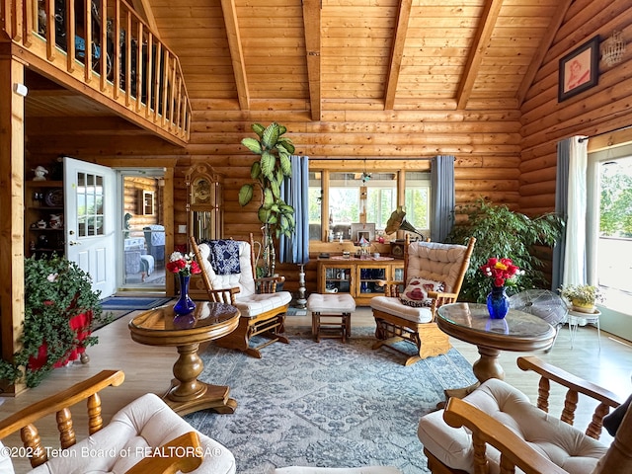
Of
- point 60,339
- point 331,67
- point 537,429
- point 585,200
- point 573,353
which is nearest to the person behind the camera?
point 537,429

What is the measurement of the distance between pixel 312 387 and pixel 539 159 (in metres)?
4.55

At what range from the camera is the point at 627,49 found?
321 cm

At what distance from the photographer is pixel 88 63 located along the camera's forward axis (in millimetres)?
2904

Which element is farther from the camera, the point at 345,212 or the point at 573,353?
the point at 345,212

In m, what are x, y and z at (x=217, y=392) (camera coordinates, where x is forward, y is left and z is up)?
(2.18, 0.69, -1.08)

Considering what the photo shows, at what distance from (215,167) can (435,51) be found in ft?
12.2

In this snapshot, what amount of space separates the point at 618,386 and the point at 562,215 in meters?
2.15

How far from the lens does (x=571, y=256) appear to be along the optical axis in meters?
3.75

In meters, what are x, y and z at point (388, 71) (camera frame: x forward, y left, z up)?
(4.57, -1.06, 2.41)

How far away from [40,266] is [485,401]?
10.8 ft

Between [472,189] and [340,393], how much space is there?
13.5 ft

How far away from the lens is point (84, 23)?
9.51 feet

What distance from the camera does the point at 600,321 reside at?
3.69 metres

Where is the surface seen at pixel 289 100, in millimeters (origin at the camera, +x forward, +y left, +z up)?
(4992, 418, 2182)

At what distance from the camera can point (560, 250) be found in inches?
155

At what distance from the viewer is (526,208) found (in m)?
4.89

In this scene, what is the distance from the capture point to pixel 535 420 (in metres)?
1.37

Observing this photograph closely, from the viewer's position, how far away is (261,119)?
16.5 ft

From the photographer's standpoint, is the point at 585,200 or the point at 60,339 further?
the point at 585,200

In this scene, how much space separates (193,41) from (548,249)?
5.75 m

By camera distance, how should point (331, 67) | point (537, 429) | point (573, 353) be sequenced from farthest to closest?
point (331, 67) > point (573, 353) > point (537, 429)

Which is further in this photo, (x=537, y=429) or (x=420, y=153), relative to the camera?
(x=420, y=153)
